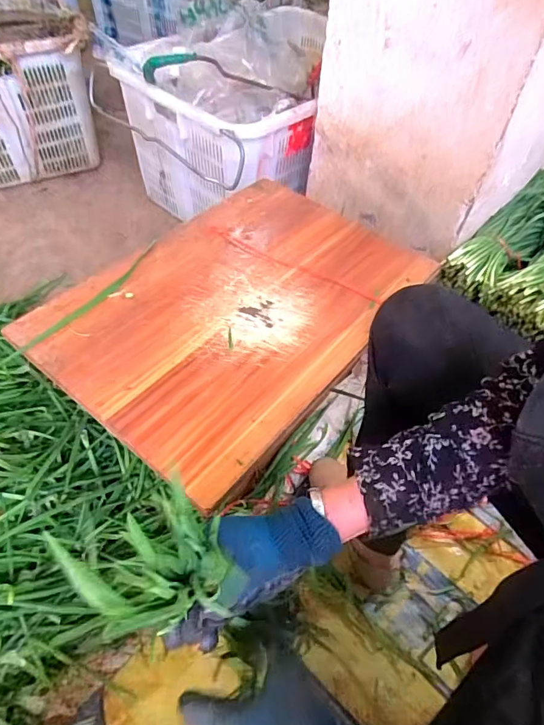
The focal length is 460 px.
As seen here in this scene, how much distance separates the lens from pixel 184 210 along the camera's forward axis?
1213 millimetres

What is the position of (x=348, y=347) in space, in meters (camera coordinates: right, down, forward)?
(0.106, -0.020, 0.645)

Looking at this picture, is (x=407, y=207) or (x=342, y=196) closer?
(x=407, y=207)

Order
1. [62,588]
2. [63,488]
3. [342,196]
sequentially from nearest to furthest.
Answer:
[62,588] < [63,488] < [342,196]

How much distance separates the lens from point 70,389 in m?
0.57

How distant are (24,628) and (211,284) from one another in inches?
20.82

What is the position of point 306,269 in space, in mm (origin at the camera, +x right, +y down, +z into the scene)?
(56, -150, 750)

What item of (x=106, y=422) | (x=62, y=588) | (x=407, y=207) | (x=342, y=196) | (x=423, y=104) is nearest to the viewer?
(x=106, y=422)

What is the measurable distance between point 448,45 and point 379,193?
0.29 metres

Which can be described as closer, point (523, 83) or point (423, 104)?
point (523, 83)

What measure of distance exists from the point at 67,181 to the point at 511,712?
1.48 m

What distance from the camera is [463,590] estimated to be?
730 millimetres

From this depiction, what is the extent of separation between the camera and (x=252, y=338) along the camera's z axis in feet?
2.11

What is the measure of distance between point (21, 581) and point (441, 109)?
97.5cm

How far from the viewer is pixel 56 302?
666 millimetres

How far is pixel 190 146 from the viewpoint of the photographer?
1.00 metres

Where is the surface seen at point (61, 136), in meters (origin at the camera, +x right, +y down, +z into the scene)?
(-0.562, -0.603, 1.234)

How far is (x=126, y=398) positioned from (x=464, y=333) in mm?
398

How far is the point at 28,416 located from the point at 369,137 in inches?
31.84

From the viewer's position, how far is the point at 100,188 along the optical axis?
52.55 inches

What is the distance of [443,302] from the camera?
1.607ft

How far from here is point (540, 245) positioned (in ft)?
3.28

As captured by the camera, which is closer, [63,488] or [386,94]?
[63,488]
